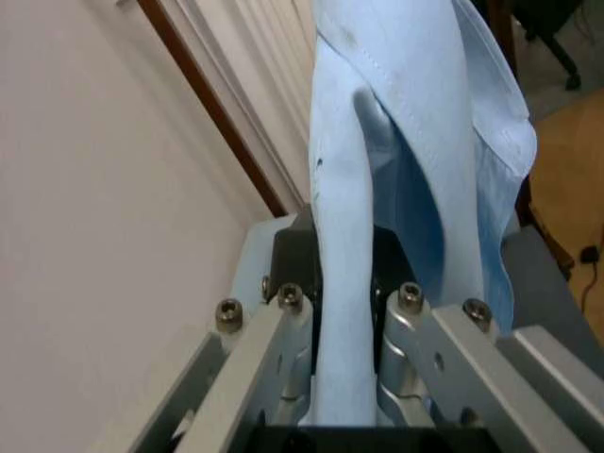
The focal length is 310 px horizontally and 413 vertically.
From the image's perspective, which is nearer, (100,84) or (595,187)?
(100,84)

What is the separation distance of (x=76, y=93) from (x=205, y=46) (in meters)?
0.572

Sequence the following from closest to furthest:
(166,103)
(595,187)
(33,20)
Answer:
(33,20), (166,103), (595,187)

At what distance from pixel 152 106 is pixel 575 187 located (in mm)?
1576

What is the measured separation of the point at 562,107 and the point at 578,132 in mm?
157

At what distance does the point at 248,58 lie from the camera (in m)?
1.124

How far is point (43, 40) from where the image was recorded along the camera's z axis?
1.848ft

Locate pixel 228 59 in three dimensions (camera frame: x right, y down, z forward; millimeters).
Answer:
(-254, -463, 1113)

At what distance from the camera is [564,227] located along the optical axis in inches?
46.64

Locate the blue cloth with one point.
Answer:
[343, 283]

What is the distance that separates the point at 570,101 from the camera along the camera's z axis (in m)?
1.441

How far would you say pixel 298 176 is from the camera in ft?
4.485

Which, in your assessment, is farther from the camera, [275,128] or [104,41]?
[275,128]

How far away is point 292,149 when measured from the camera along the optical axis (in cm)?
134.3

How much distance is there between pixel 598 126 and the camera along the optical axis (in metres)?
1.310

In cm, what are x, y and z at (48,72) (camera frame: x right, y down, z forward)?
(-45.2, -21.3, 54.9)

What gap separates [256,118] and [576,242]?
1273mm

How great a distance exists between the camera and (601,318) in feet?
3.284
